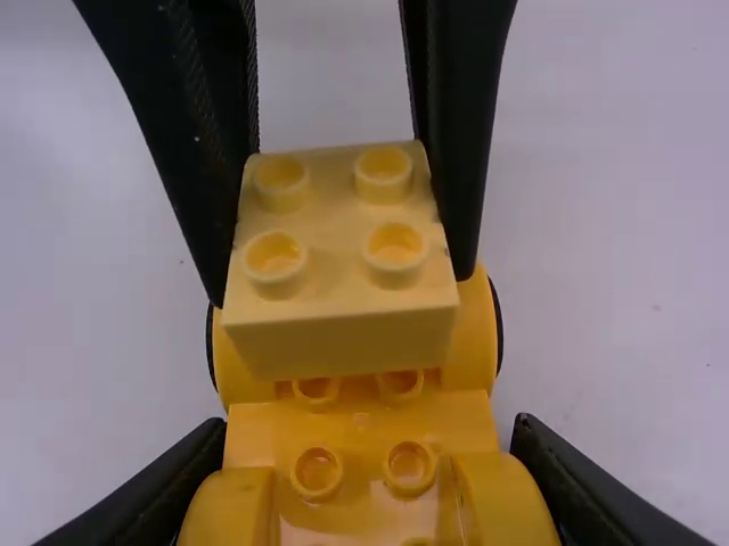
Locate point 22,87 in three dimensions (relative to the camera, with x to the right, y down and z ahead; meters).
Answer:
(-0.149, -0.083, 0.192)

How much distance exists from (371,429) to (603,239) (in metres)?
0.099

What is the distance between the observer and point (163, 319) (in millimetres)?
122

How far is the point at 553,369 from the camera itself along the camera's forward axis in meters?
0.112

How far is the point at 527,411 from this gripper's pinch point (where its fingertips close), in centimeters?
4.0

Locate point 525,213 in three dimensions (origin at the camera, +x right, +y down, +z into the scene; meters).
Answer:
(0.052, -0.021, 0.144)

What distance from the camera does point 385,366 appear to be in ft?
0.245

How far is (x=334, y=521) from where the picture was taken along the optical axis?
74 mm

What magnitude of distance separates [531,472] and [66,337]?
0.390 ft

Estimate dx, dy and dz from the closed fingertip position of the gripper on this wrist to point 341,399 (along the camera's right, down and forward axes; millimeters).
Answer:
(-5, -12, -11)

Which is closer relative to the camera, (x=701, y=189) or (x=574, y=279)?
(x=574, y=279)

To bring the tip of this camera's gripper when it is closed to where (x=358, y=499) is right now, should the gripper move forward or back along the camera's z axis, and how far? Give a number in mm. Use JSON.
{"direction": "back", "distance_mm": 19}

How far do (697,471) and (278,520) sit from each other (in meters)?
0.091

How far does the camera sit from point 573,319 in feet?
0.396

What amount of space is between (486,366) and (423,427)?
0.017 meters

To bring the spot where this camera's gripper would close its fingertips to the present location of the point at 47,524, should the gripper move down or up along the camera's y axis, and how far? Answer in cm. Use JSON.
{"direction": "down", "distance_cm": 1.7}

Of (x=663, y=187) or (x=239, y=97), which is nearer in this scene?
(x=239, y=97)

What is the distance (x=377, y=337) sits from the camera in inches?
2.65

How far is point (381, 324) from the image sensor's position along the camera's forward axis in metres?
0.065

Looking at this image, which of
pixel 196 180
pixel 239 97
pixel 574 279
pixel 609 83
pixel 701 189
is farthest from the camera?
pixel 609 83

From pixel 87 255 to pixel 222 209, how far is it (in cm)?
9.4

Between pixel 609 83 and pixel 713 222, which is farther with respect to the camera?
pixel 609 83

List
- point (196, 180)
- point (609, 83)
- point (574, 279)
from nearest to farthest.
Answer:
point (196, 180), point (574, 279), point (609, 83)

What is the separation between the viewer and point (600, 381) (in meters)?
0.110

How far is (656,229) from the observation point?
5.49 inches

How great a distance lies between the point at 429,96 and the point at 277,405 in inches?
2.38

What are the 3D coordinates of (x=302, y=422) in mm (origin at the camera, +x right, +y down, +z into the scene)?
(-12, 27, 83)
